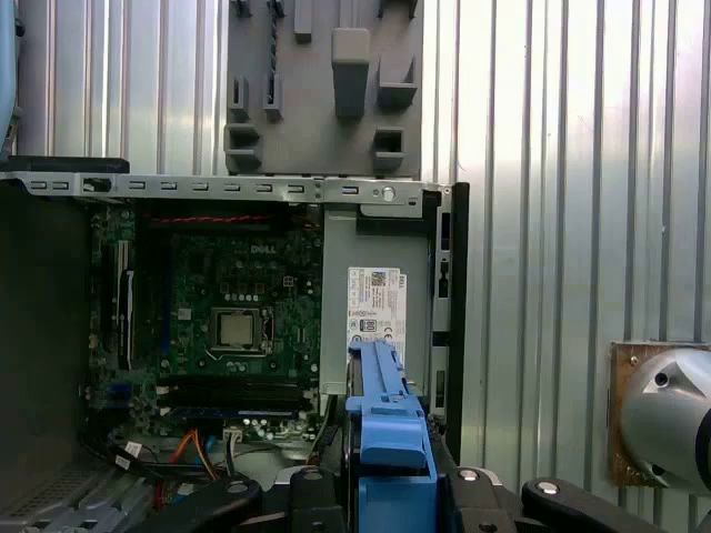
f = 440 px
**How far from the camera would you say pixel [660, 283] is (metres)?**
Approximately 0.481m.

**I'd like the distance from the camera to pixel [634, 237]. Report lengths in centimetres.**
Roughly 48.1cm.

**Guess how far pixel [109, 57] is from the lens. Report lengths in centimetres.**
About 50.0cm from the camera.

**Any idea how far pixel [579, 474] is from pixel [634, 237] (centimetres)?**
Just about 26.9cm.

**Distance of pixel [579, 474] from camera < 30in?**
Yes

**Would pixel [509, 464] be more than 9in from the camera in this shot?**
Yes

